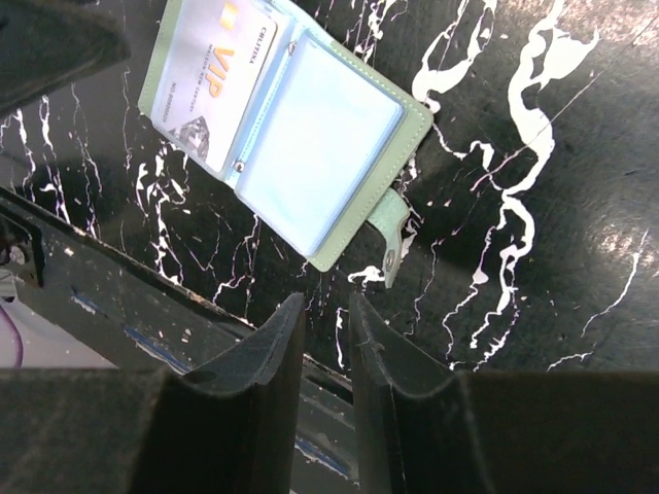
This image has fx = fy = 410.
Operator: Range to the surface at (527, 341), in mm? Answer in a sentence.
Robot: In camera coordinates, the surface at (527, 341) has a depth of 195 millimeters.
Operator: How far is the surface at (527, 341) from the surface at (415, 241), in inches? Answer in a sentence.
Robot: The direct distance between the surface at (527, 341) and the surface at (415, 241) works out to 2.9 inches.
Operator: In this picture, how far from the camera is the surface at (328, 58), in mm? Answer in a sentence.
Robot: The surface at (328, 58) lies at roughly 178 millimeters from the camera.
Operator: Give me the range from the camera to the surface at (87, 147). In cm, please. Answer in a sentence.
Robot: Looking through the camera, the surface at (87, 147) is about 29.9 centimeters away.
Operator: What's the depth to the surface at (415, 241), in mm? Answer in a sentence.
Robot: The surface at (415, 241) lies at roughly 204 millimeters from the camera.
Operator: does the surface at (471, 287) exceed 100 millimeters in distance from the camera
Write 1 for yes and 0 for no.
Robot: 1
